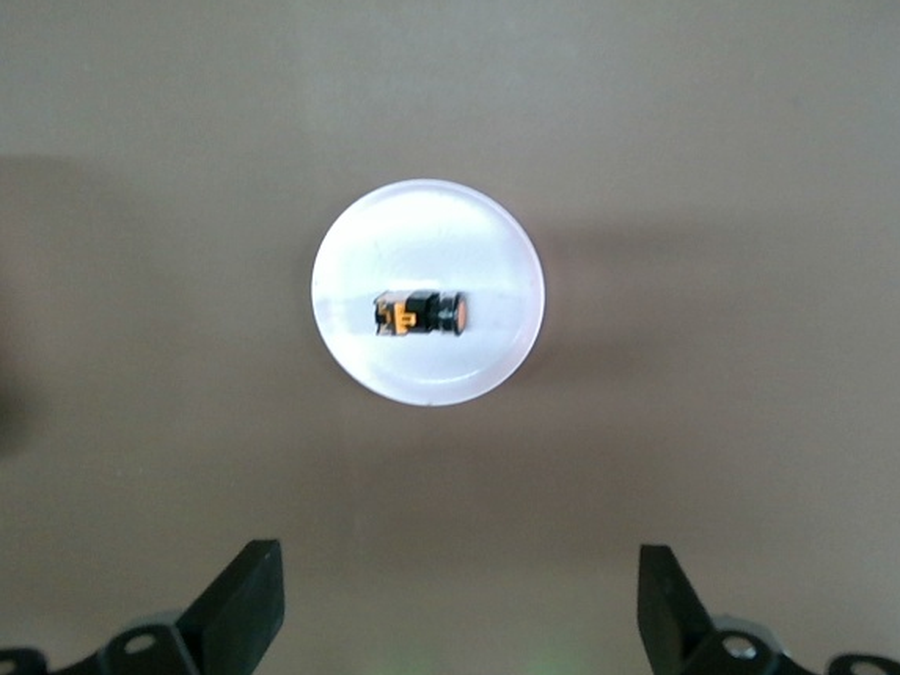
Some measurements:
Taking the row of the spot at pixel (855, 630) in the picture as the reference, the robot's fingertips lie above it.
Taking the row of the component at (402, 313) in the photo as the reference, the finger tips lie below it.
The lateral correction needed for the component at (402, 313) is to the left.
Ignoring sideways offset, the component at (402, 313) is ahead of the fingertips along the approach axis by 31.4 cm.
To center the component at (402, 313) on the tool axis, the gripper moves 6.6 cm left and 4.4 cm up.
